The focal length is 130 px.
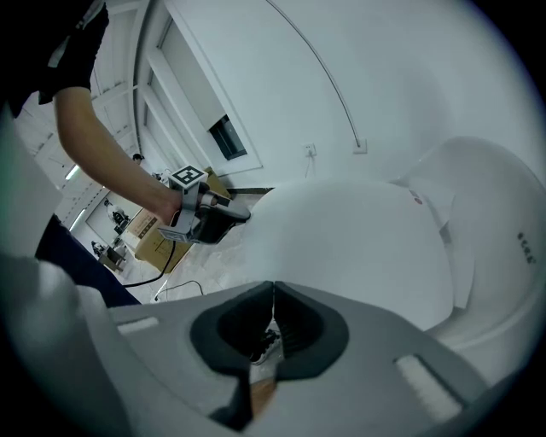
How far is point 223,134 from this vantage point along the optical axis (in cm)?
167.0

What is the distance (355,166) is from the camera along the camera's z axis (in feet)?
2.493

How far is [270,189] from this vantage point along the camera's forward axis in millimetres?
1422

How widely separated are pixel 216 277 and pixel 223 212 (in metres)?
0.885

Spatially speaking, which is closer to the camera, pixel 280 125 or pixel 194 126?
pixel 280 125

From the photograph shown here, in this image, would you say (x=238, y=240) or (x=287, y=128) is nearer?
(x=287, y=128)

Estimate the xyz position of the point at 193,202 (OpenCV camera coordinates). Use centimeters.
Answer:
(-14.8, -2.9, 21.3)

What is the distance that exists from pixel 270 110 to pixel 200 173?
0.880m

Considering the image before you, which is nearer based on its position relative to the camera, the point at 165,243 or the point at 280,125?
the point at 280,125

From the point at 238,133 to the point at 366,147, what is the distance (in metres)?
1.055

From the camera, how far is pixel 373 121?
505 millimetres

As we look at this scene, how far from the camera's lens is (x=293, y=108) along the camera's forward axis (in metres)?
0.696

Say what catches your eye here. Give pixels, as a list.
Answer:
- lid [357,248]

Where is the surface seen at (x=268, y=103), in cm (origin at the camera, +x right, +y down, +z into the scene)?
(-4.2, -81.8, 74.1)

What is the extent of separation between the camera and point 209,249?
1198 mm

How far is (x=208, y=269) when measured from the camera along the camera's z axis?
1005 millimetres

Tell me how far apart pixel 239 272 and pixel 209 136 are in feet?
5.956

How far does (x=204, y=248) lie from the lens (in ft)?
4.085
